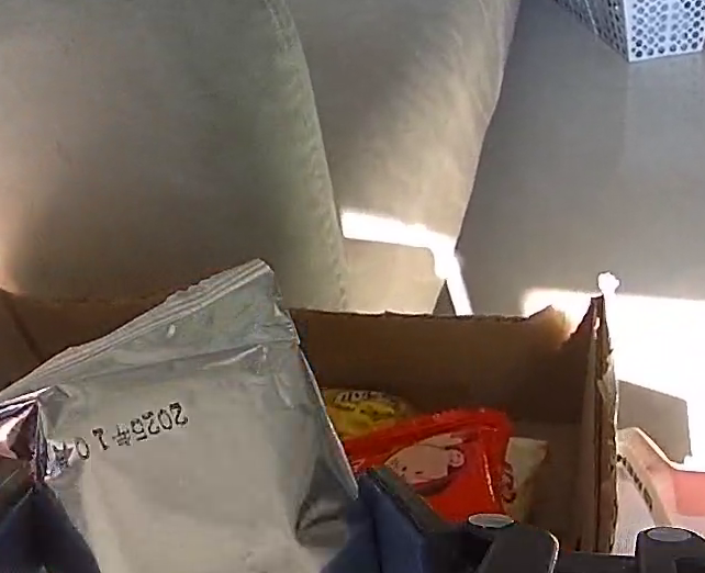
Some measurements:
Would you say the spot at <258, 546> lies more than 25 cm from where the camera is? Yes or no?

no

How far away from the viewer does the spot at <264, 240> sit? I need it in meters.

It's roughly 0.333 m from the lens.

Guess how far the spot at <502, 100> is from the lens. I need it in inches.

Close to 50.5 in.

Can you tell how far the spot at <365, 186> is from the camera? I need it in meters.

Approximately 0.473 m.

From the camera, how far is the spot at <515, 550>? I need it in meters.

Depth: 0.092 m.

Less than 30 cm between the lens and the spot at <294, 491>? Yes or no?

yes

